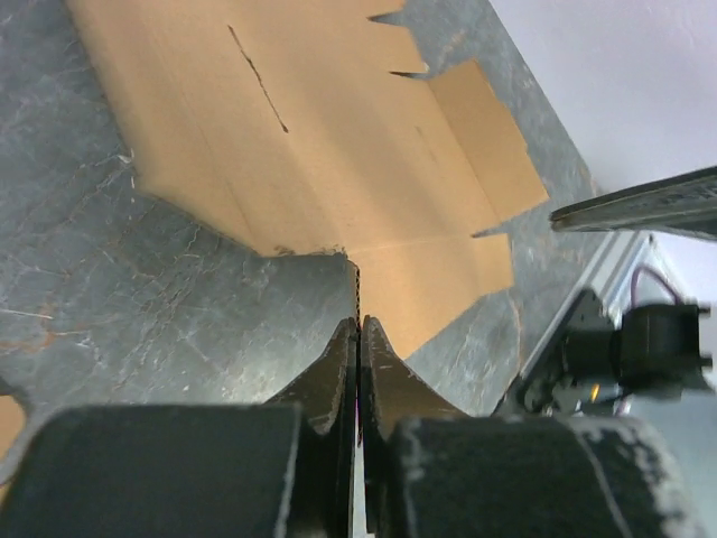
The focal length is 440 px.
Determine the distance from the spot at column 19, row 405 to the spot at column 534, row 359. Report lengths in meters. 0.455
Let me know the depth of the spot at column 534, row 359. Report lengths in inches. 19.2
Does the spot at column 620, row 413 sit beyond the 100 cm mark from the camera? No
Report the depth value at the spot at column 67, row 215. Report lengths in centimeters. 28.1
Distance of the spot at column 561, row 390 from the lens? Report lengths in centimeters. 47.3
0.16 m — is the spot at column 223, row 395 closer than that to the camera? No
